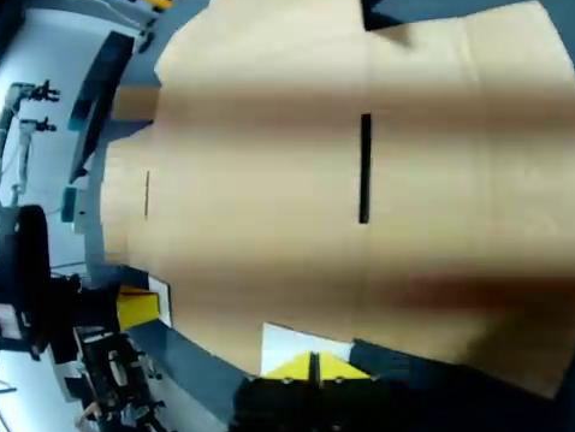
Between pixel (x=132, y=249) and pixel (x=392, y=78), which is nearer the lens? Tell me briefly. Should be pixel (x=392, y=78).
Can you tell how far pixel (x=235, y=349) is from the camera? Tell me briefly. It's 0.123 m away.
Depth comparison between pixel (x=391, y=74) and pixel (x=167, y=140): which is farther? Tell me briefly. Pixel (x=167, y=140) sits farther back.
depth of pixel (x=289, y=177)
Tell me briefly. It's roughly 0.114 m from the lens.
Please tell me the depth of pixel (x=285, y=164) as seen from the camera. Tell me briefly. 0.116 m from the camera.
